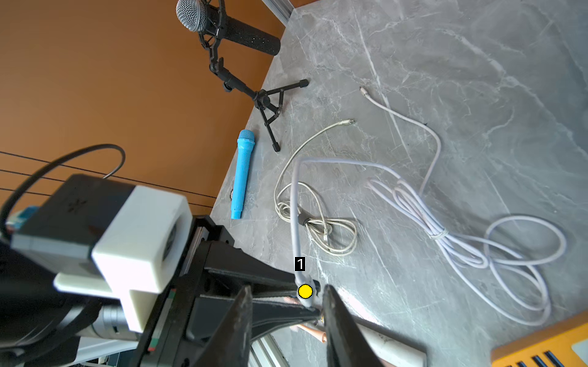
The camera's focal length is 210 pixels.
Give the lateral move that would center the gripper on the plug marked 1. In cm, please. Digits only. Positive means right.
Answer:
+1.1
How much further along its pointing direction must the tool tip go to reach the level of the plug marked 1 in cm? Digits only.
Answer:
2.9
